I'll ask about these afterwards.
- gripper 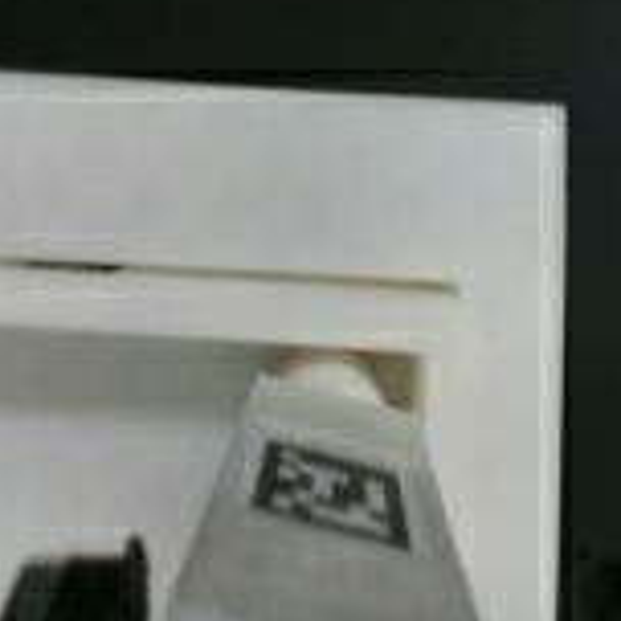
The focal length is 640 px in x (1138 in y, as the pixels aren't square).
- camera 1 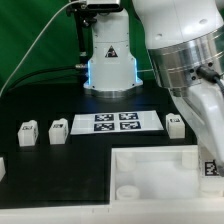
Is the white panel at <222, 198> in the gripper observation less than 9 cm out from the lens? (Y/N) N
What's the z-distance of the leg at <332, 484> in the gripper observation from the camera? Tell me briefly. 8.7 cm from the camera.
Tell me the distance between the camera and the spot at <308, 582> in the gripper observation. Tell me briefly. 7.2 cm.
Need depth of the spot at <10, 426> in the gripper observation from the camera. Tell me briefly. Roughly 15.3 cm from the viewpoint.
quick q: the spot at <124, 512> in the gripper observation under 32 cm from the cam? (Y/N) Y
